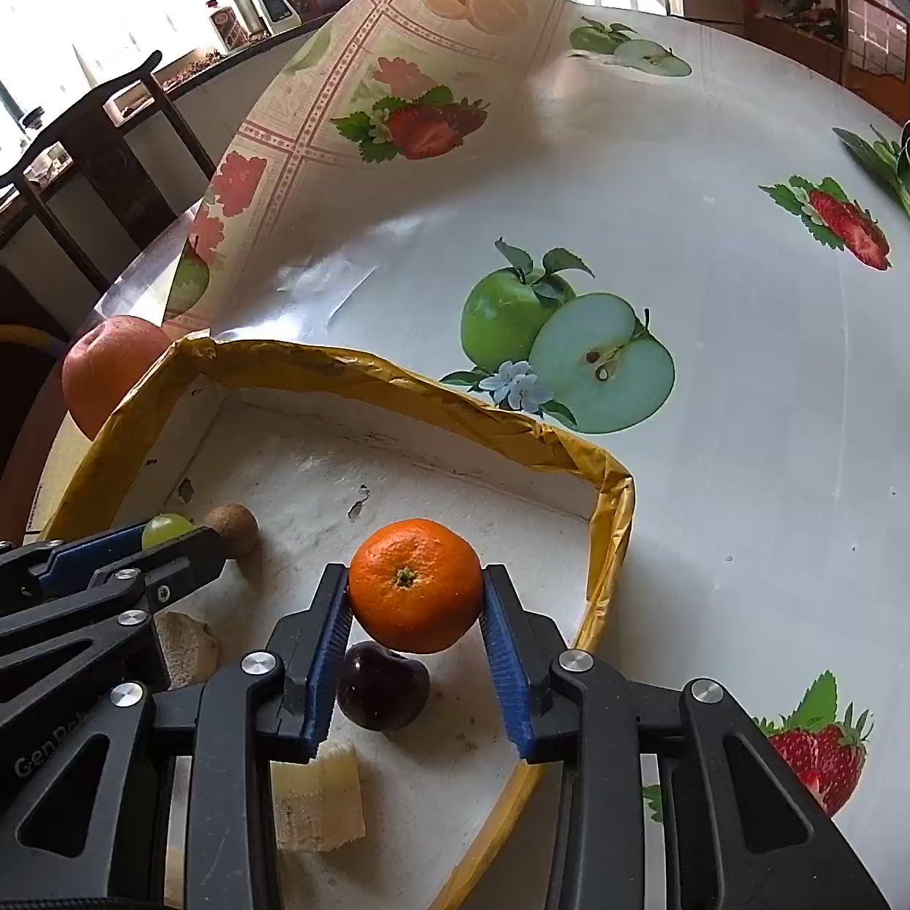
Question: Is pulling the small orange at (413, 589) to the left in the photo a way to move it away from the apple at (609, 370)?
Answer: Yes

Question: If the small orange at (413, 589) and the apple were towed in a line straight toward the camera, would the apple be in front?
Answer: No

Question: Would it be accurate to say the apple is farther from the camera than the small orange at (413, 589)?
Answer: Yes

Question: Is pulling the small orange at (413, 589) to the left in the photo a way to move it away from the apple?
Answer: Yes

